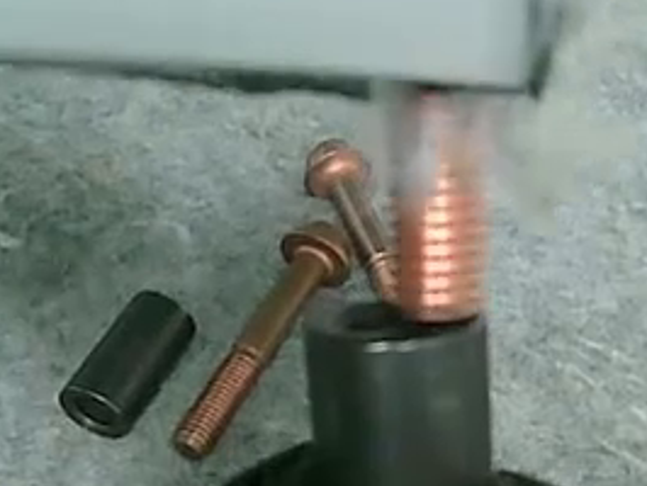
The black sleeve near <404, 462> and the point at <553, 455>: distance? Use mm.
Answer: 163 millimetres
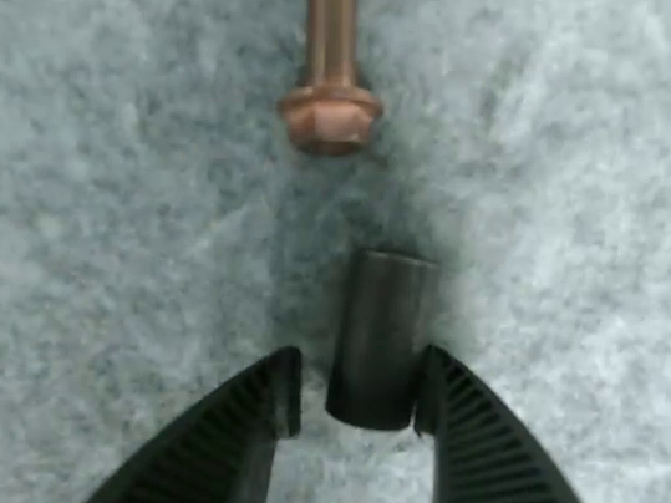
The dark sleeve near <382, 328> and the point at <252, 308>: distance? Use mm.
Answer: 28 millimetres
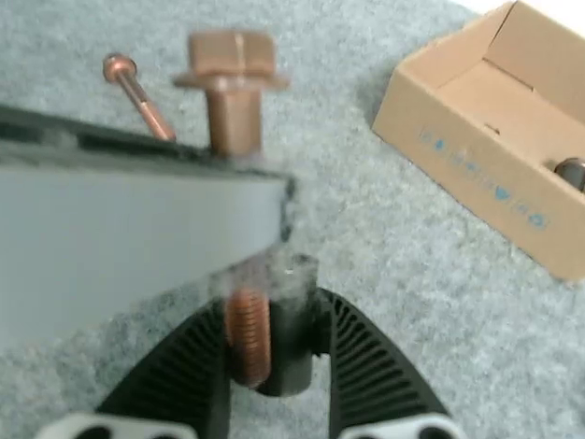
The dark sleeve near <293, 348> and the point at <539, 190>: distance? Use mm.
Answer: 171 millimetres
